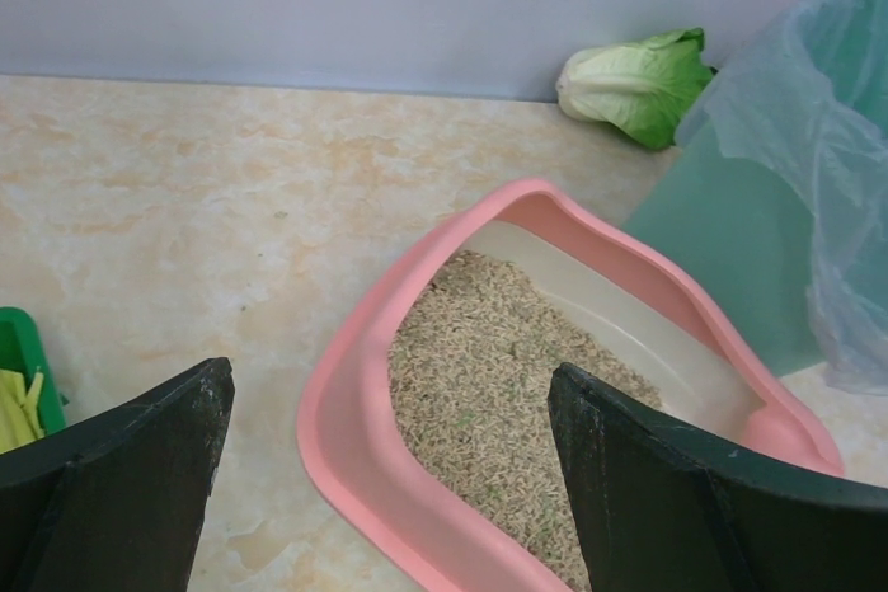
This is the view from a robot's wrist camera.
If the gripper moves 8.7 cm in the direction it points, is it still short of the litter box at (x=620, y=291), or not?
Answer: Yes
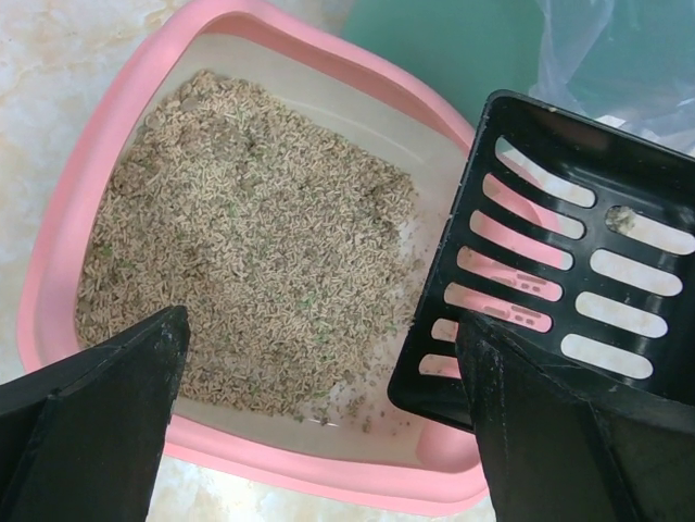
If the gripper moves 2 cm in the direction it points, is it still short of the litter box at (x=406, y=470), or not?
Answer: No
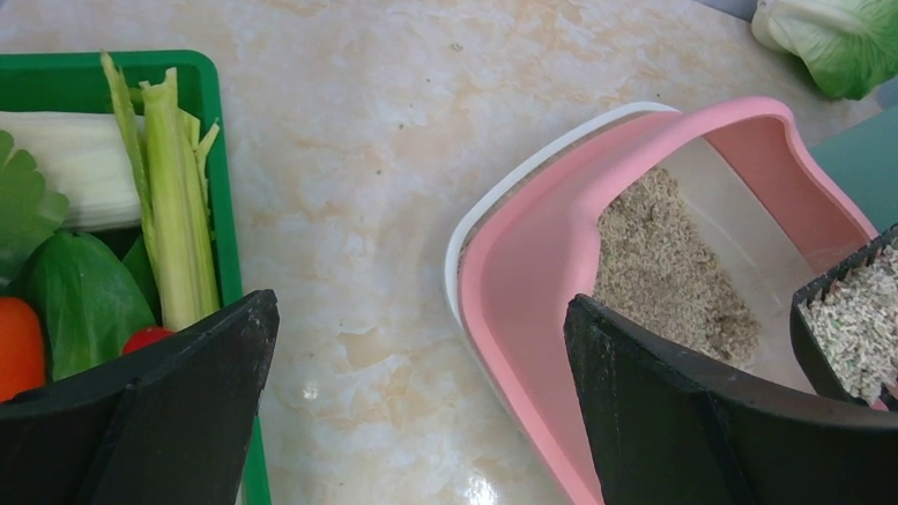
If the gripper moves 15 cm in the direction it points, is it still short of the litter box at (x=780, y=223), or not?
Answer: Yes
